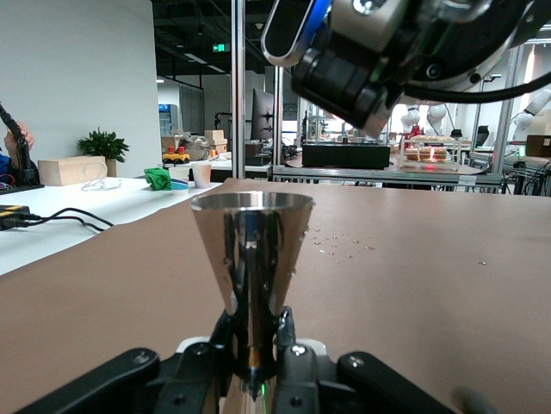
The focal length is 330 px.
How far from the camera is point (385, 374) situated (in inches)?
4.09

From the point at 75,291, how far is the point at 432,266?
1.652 feet

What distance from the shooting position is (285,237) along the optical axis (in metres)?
0.110

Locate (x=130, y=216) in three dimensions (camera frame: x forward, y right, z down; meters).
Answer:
(0.810, -0.360, 0.013)

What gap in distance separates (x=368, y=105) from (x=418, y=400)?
155 millimetres

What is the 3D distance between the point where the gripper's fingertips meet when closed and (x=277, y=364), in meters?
0.049

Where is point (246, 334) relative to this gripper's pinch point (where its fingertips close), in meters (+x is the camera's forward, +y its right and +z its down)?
(-0.043, -0.001, -0.017)

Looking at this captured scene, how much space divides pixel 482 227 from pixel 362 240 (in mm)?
315

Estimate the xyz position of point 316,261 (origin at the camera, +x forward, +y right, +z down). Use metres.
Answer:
(0.530, 0.060, 0.081)

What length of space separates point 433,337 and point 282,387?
30.1cm

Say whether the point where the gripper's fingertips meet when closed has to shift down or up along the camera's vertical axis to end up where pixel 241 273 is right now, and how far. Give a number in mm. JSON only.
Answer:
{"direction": "up", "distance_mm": 41}

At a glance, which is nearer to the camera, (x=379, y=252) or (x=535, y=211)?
(x=379, y=252)

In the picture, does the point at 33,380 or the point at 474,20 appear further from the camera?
the point at 33,380

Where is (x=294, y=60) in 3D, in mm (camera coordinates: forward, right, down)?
(212, 10, -96)

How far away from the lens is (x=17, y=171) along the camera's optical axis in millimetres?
1146

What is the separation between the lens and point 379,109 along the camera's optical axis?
0.203 meters

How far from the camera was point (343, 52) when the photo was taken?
0.192 metres

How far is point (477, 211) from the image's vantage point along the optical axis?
892 millimetres

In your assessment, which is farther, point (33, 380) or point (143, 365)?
point (33, 380)

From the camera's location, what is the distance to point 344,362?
0.110 metres

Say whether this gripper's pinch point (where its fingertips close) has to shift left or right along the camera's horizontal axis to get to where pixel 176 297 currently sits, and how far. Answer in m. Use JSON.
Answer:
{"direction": "left", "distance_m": 0.113}

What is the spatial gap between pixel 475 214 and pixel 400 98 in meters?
0.769

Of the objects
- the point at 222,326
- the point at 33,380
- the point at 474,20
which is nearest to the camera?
the point at 222,326

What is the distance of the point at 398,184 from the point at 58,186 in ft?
5.214

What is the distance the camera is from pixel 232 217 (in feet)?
0.344

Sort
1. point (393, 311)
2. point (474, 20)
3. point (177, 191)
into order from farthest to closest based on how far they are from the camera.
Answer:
point (177, 191) > point (393, 311) > point (474, 20)

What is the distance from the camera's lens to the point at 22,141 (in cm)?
113.8
